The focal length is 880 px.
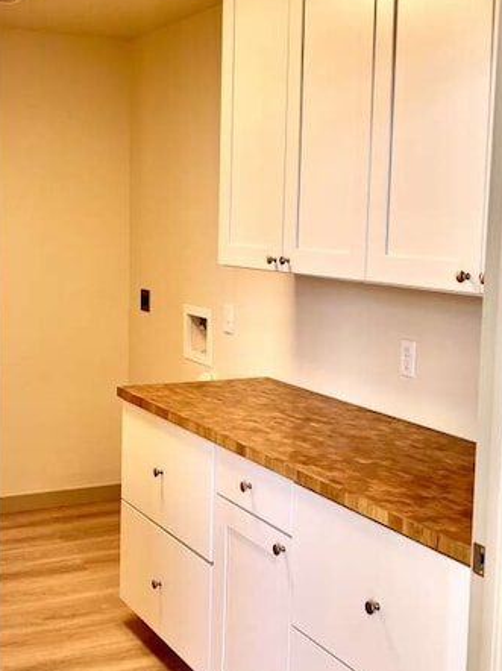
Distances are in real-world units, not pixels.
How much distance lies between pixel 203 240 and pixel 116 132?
103 cm

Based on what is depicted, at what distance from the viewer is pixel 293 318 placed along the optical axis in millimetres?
3248

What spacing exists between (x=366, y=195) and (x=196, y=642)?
150 centimetres

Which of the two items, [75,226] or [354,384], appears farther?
[75,226]

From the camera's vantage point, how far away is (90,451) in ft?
15.4

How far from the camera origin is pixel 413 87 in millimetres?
2195

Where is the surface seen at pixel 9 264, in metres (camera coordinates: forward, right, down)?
(4.36, -1.22, -0.36)

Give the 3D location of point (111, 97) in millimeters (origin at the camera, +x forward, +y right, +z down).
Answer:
(4499, -730, -1241)

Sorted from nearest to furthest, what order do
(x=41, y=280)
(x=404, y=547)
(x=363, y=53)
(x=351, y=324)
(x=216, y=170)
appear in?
(x=404, y=547) → (x=363, y=53) → (x=351, y=324) → (x=216, y=170) → (x=41, y=280)

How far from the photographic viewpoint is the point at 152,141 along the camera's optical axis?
435 centimetres

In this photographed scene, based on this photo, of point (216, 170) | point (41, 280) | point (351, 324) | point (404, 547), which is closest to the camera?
point (404, 547)

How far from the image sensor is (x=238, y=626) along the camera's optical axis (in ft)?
8.47

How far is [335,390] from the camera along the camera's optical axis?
3026mm

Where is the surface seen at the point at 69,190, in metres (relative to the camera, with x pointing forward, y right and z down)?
(4.45, -0.94, -0.75)

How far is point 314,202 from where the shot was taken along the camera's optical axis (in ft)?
8.58

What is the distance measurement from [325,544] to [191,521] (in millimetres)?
746

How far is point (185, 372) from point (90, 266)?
887 mm

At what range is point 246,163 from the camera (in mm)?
2956

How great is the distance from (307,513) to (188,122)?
2.31m

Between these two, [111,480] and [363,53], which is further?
[111,480]

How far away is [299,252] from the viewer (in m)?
2.69

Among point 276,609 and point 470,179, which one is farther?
point 276,609

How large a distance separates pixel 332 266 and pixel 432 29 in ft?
2.33
